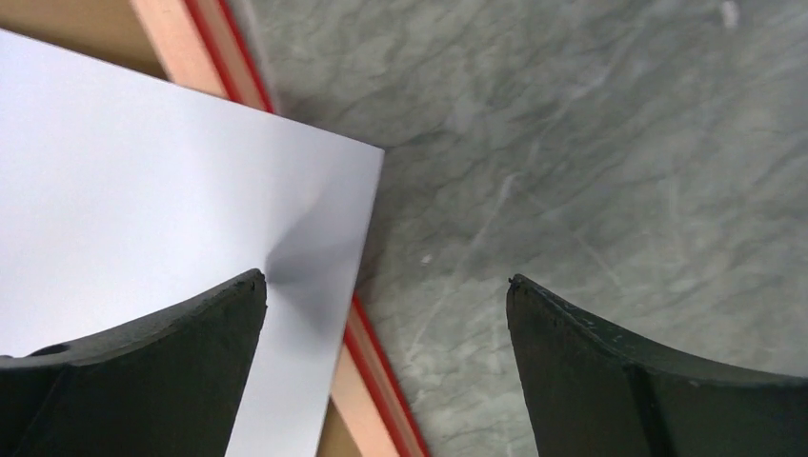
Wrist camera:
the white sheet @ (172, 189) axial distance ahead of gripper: 2.5 centimetres
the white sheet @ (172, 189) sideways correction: left: 7.9 centimetres
